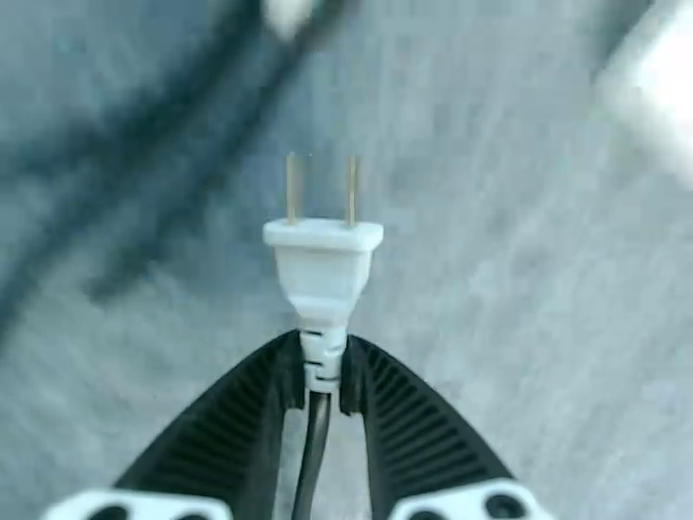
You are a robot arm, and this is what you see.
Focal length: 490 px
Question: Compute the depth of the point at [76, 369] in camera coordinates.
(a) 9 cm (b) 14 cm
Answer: b

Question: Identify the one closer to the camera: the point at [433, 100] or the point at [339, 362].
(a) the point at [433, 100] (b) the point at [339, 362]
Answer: b

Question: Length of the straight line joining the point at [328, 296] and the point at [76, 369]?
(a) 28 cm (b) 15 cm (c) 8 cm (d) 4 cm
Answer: c

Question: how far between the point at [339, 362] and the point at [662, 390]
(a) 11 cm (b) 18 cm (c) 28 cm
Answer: a

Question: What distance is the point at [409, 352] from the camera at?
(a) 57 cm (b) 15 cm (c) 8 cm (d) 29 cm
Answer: b

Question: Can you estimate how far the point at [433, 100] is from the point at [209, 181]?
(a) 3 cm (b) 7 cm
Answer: b

